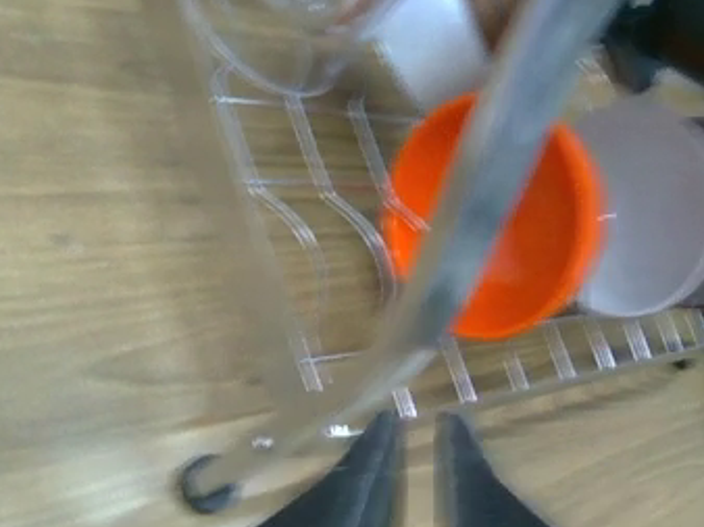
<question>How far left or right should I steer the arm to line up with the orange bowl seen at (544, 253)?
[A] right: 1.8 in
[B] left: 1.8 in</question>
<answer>A</answer>
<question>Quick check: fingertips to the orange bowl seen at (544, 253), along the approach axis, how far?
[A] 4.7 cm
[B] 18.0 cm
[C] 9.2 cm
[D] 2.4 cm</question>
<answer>B</answer>
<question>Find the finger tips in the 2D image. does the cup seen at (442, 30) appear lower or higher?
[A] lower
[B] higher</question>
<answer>B</answer>
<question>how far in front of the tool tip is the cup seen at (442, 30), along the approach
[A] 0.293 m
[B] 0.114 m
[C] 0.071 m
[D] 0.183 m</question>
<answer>A</answer>
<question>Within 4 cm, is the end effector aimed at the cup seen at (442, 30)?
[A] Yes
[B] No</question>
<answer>B</answer>
